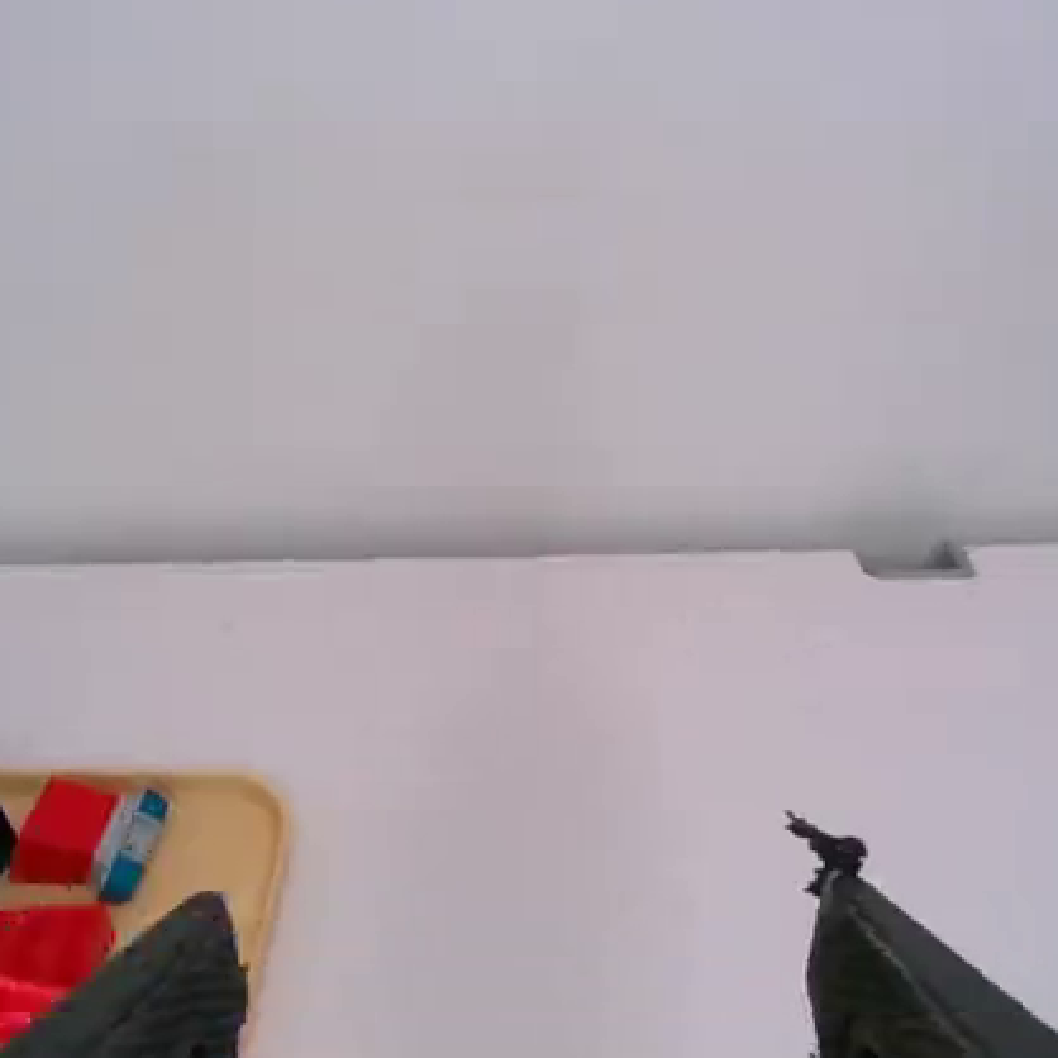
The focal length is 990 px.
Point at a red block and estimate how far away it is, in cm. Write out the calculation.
Location: (59, 833)
Endpoints: (43, 882), (82, 783)
Size in pixels = sqrt((82 - 43)**2 + (882 - 783)**2) = 106 px
True size ~ 4.0 cm
Distance from the camera = focal length * true size / size in pixels = 990 * 4.0 / 106 = 37.4 cm
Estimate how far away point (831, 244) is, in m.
0.516
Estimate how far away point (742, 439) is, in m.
0.581
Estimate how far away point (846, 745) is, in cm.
46.4
